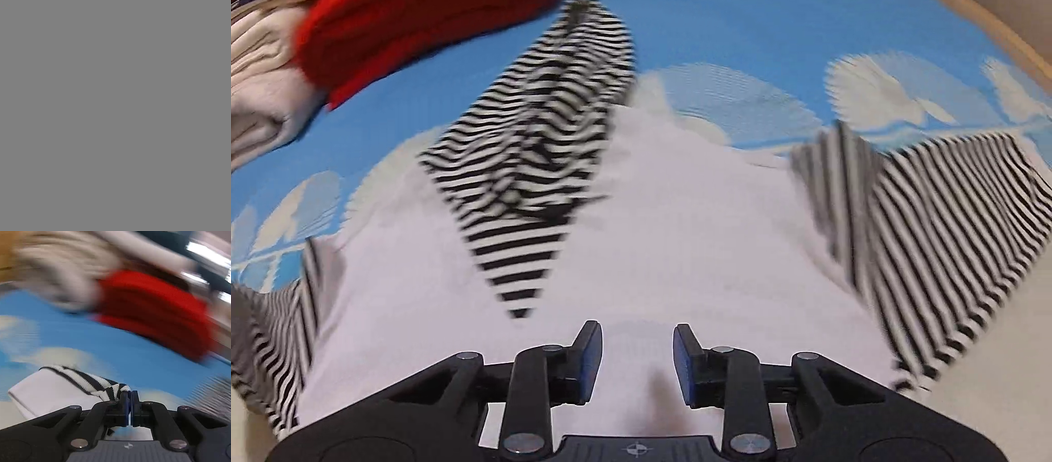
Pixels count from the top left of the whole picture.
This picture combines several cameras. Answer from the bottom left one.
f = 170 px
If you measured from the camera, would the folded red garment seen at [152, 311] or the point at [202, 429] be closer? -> the point at [202, 429]
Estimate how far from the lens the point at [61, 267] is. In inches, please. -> approx. 26.3 inches
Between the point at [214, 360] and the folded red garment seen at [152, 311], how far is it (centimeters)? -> approx. 41.2 centimeters
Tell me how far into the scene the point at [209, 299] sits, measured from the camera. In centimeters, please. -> approx. 74.3 centimeters
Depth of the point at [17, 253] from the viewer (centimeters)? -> approx. 70.1 centimeters
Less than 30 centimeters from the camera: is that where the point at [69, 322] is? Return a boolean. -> false
